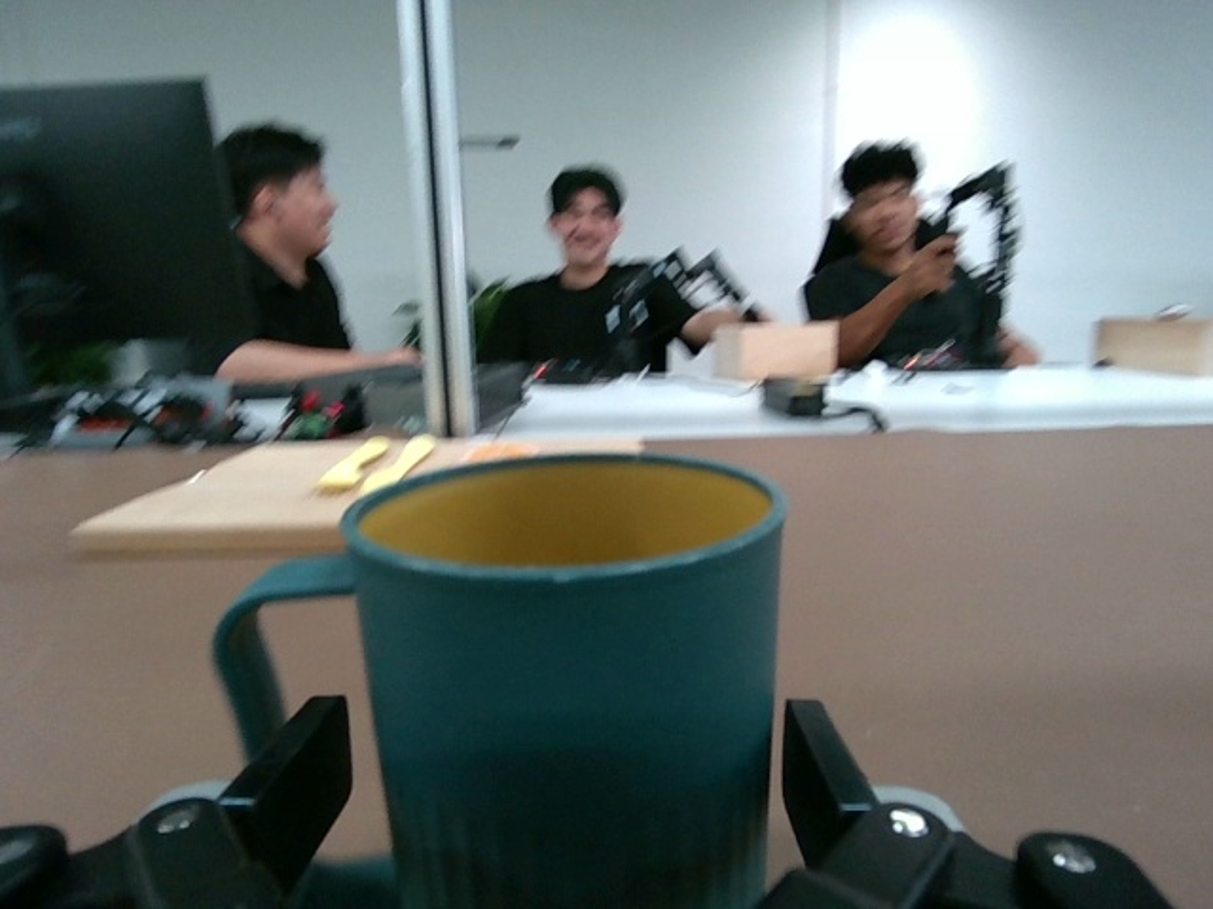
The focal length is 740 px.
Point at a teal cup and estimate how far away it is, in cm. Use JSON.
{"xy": [565, 614], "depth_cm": 9.6}
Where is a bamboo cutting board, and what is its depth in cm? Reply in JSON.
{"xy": [251, 506], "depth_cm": 44.1}
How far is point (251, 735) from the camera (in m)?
0.14
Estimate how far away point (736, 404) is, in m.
0.98
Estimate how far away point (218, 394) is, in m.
0.84
